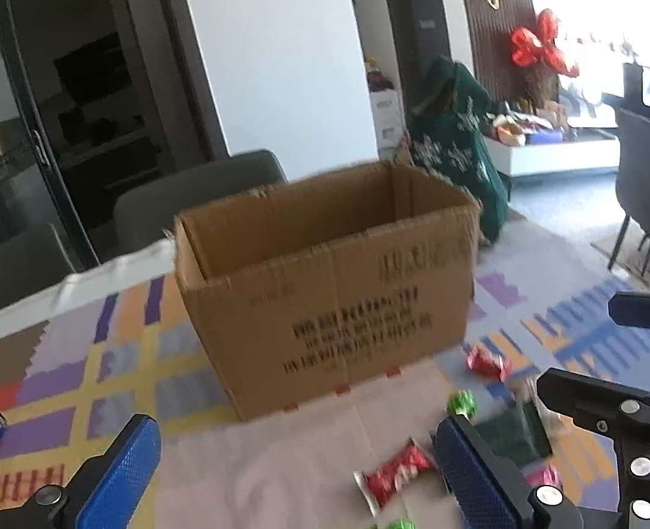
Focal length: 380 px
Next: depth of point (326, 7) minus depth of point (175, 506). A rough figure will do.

1.0 meters

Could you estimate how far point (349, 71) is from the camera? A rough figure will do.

1.4 meters

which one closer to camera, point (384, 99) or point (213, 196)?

point (213, 196)

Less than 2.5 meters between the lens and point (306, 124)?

yes

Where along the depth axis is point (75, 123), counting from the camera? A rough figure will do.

2.8 meters

